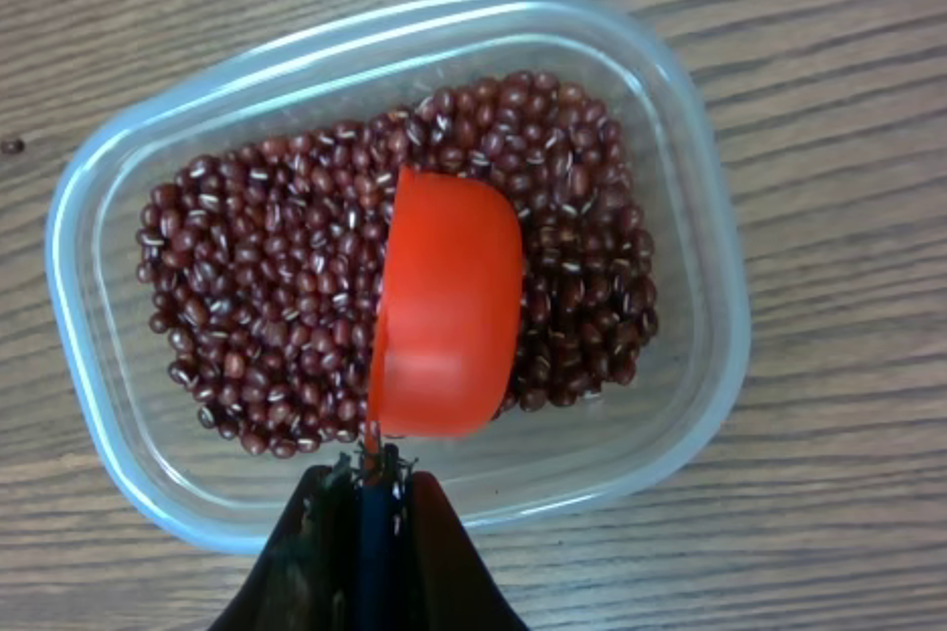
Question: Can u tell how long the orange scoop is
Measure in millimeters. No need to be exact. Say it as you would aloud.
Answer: Fifty-six millimetres.

